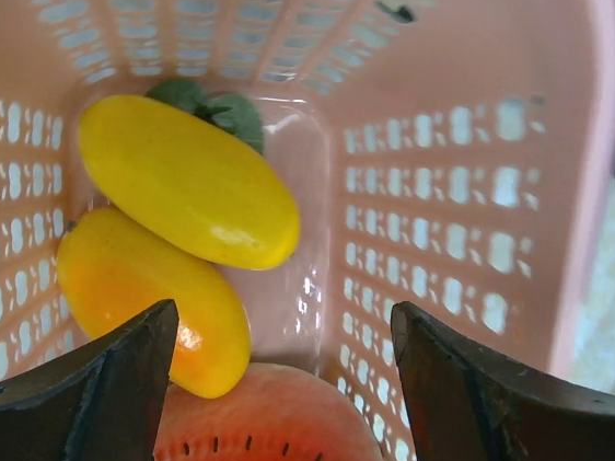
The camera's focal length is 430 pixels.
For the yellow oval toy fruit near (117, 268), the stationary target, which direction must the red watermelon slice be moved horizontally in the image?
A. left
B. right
A

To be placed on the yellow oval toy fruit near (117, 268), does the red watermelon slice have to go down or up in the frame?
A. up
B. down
A

